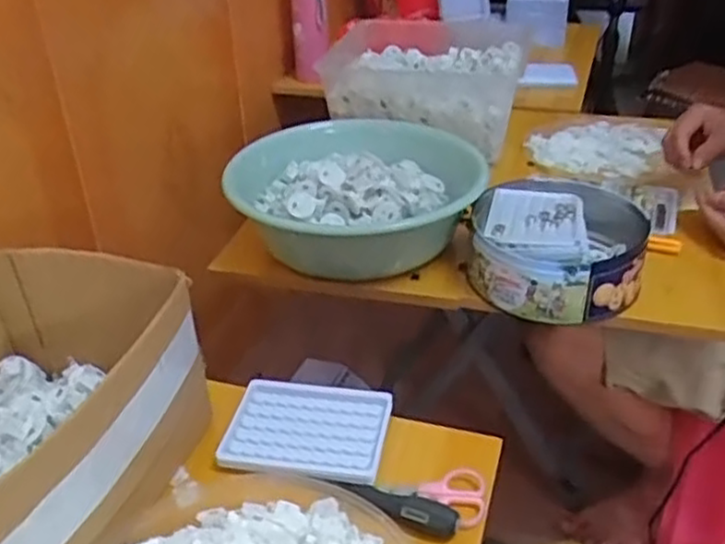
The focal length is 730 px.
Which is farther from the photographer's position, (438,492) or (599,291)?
(599,291)

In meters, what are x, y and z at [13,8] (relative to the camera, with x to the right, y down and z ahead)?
(-0.376, -0.284, 0.787)

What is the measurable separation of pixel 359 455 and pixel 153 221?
0.697 m

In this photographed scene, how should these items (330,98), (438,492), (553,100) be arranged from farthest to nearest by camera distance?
(553,100), (330,98), (438,492)

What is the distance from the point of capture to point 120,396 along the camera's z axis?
0.504m

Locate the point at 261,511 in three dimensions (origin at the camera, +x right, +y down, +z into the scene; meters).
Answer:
(-0.073, 0.173, 0.527)

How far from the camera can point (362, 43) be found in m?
1.093

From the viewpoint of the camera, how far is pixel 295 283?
2.717ft

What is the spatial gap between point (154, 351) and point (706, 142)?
2.343ft

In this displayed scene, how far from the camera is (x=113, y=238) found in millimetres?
1122

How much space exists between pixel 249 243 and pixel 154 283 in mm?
219

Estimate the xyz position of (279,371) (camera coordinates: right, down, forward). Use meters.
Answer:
(-0.166, 0.200, 1.471)

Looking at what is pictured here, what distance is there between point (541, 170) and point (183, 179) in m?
0.550

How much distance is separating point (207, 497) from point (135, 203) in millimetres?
663

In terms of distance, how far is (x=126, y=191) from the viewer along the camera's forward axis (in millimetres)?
1116

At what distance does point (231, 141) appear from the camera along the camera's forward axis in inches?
48.97

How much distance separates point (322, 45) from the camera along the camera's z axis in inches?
50.27

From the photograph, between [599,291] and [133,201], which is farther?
[133,201]

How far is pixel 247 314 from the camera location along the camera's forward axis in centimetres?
137.7

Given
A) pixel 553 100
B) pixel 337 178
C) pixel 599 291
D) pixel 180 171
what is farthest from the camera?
pixel 553 100

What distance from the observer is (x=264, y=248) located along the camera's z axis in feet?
2.644

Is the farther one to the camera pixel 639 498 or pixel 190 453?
pixel 639 498

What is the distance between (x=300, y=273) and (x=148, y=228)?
0.439m
